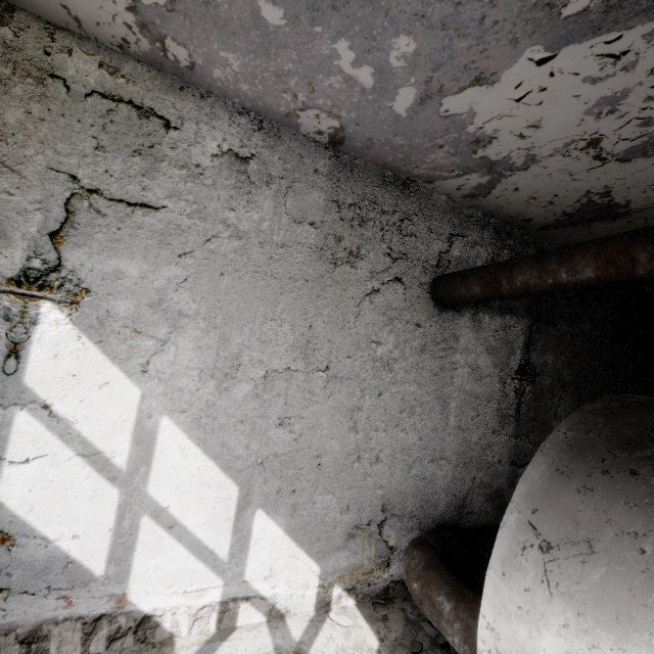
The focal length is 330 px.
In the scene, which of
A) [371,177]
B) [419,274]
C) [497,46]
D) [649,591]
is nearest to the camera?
[649,591]

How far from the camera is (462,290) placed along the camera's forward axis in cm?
516

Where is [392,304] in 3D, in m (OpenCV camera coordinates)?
(1.10, -0.38, 5.47)

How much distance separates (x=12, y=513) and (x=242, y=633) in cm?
308

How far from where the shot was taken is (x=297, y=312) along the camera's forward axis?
15.7 ft

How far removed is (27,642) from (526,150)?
27.4 ft

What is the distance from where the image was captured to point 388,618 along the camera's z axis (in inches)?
190

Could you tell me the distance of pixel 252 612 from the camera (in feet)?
14.4

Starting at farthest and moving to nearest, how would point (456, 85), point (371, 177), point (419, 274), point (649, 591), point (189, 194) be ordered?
point (419, 274)
point (371, 177)
point (189, 194)
point (456, 85)
point (649, 591)

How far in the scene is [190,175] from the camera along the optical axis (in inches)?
166

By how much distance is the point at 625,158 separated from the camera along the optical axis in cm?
441

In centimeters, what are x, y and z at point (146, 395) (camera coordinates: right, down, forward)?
(-218, 83, 396)

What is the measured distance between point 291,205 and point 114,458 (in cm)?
395

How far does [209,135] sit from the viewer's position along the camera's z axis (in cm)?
434

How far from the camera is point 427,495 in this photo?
5.66m

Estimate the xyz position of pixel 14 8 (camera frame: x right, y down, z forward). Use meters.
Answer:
(-3.38, -3.45, 3.54)

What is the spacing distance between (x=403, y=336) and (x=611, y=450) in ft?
10.9

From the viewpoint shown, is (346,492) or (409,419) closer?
(346,492)

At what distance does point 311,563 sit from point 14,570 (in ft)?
11.3

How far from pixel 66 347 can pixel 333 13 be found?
14.5ft

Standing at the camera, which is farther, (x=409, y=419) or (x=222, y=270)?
(x=409, y=419)

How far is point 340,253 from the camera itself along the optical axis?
509 cm
